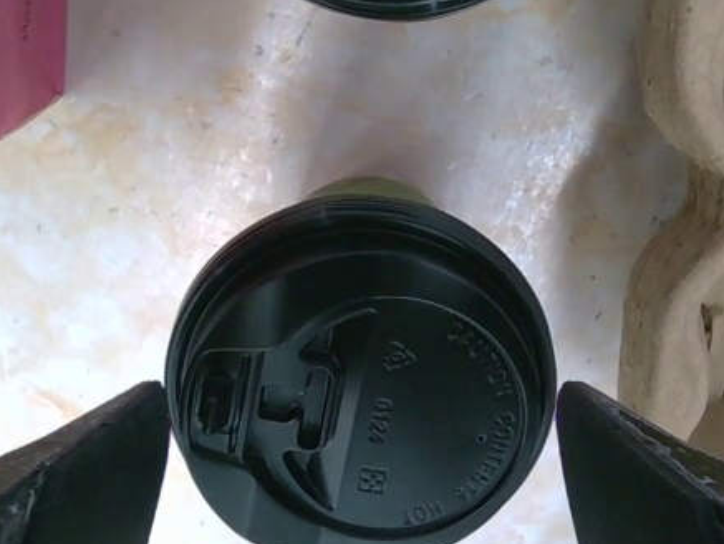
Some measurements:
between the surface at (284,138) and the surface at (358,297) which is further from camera the surface at (284,138)
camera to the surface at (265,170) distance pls 259 mm
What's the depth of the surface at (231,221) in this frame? 265 mm
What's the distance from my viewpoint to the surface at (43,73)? 235 mm
